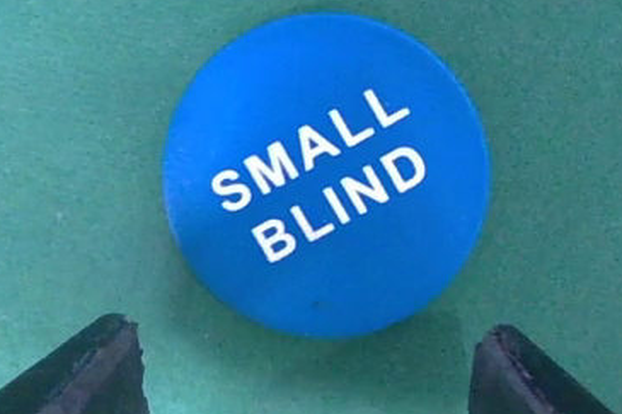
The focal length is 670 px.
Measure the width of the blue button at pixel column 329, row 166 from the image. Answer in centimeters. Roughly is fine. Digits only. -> 5
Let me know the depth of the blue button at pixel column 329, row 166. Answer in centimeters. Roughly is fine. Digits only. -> 10
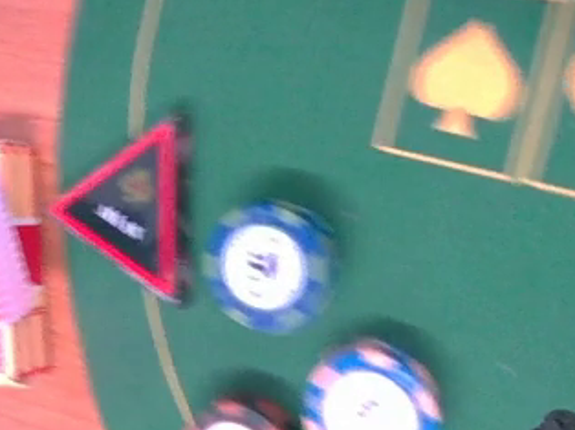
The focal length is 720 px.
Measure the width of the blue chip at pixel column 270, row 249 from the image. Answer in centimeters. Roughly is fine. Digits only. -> 4
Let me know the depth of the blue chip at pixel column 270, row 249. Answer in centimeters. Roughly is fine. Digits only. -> 23
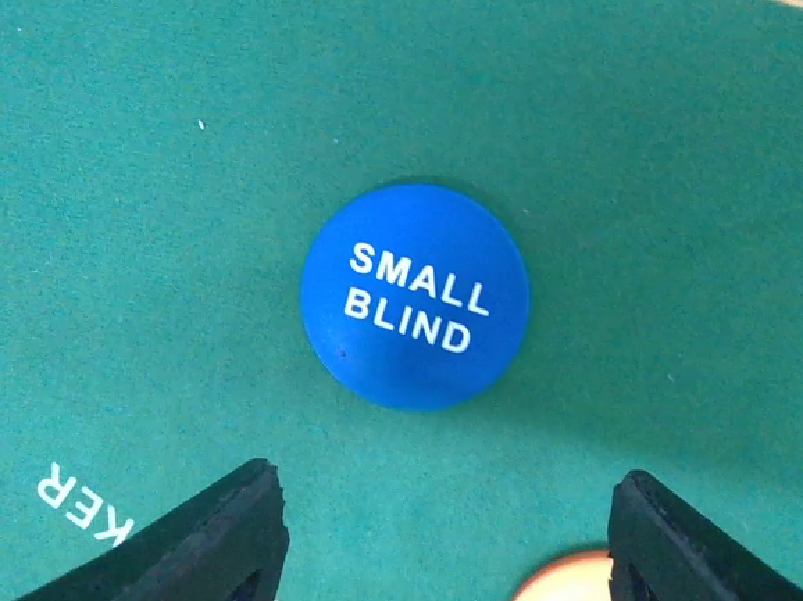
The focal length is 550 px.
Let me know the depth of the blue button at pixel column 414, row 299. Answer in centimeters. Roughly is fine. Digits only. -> 11
